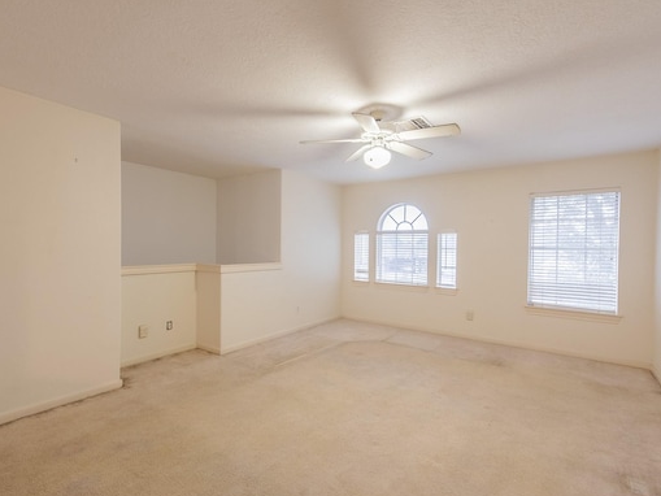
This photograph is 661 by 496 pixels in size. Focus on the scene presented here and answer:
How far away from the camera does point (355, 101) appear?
104 inches

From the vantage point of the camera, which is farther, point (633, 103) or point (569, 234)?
point (569, 234)

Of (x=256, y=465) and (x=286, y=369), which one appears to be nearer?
(x=256, y=465)

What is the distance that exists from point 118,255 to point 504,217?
4.60 metres

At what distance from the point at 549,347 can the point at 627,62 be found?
3.51 metres

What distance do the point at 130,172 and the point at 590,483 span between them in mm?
5616

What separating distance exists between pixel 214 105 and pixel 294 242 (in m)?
2.74

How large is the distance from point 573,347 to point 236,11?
4911mm

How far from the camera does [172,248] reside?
539cm

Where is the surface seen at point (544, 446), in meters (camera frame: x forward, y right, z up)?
(2.35, 1.43, -1.32)

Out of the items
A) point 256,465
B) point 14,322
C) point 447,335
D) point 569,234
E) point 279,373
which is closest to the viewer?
point 256,465

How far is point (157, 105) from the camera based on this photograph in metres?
2.80

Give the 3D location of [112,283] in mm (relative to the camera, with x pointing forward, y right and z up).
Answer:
(3181, -1981, -324)

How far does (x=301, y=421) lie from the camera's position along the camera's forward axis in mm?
2642

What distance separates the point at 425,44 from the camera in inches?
74.8

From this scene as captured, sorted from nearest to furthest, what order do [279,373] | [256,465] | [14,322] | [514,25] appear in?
[514,25] < [256,465] < [14,322] < [279,373]

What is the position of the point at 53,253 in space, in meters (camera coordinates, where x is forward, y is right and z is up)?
(2.79, -2.21, -0.05)

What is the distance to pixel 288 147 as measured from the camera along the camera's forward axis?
3922 mm

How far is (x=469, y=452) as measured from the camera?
227 centimetres

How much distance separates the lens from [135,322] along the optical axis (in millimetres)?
3899

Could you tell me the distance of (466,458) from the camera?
7.22 feet

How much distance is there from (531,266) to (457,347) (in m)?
1.44

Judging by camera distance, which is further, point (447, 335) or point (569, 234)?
point (447, 335)
